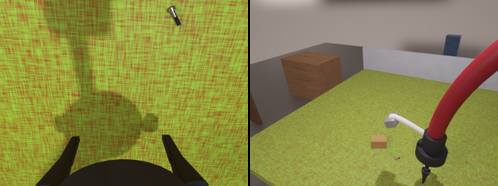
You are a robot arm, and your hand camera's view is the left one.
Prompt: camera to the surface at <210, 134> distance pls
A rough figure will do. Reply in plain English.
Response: Along the camera's viewing axis, the surface at <210, 134> is 22cm out.

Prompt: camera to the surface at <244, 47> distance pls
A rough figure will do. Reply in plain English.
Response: Along the camera's viewing axis, the surface at <244, 47> is 18cm out.

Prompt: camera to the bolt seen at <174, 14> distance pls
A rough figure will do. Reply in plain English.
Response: Along the camera's viewing axis, the bolt seen at <174, 14> is 16cm out.

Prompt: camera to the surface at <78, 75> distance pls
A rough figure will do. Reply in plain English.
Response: Along the camera's viewing axis, the surface at <78, 75> is 19cm out.

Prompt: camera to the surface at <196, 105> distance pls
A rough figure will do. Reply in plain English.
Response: Along the camera's viewing axis, the surface at <196, 105> is 21cm out.

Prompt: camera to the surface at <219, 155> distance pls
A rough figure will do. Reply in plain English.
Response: Along the camera's viewing axis, the surface at <219, 155> is 24cm out.

